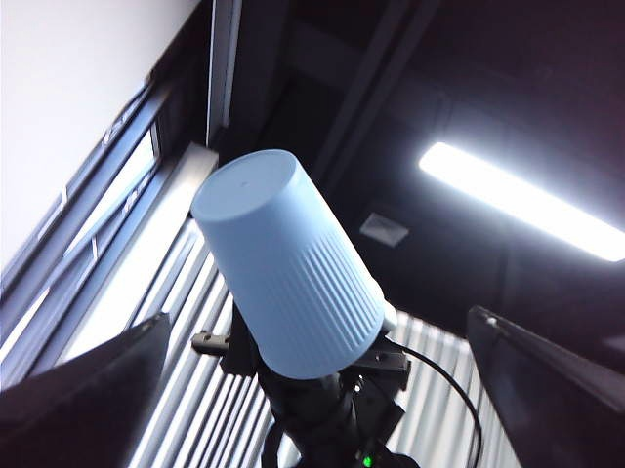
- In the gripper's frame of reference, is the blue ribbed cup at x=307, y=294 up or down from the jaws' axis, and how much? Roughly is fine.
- 3 cm down
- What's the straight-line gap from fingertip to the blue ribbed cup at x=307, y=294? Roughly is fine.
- Approx. 9 cm
